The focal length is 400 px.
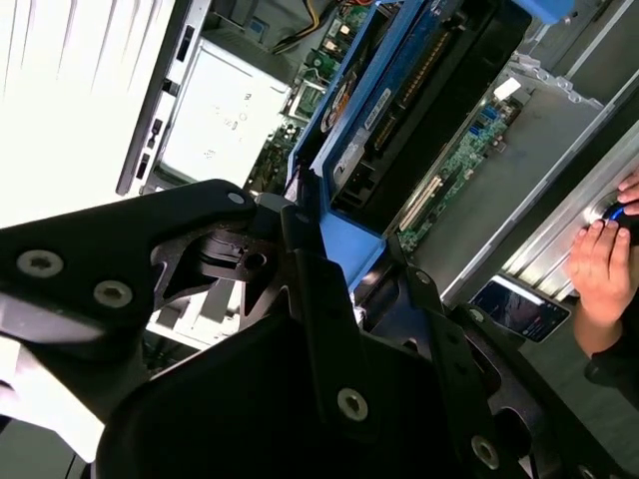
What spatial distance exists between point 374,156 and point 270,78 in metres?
0.23

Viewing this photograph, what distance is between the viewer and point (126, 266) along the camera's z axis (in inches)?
2.82

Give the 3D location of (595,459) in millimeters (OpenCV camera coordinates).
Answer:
(61, 49, 86)

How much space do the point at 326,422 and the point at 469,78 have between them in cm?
10.0

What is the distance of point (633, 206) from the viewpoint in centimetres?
50.4

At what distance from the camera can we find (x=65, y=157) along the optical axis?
350 millimetres

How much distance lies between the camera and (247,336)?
7.7cm

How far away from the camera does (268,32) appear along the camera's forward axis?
0.44 m

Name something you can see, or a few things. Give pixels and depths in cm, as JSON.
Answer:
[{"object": "disk", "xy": [399, 100], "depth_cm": 11.9}, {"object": "phone", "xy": [519, 307], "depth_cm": 62.0}]

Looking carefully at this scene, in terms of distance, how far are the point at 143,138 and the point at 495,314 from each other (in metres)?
0.56

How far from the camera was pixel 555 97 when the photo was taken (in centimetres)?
41.3

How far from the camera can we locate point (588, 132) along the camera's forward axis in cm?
32.9

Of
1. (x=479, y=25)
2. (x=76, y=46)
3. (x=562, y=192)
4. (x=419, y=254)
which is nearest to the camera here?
(x=479, y=25)

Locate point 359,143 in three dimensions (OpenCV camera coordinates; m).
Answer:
(0.014, -0.031, 0.131)

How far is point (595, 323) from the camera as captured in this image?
2.010 feet

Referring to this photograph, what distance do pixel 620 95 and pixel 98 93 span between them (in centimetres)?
42.2

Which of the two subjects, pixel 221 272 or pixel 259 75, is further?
pixel 259 75

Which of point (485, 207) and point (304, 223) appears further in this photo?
point (485, 207)
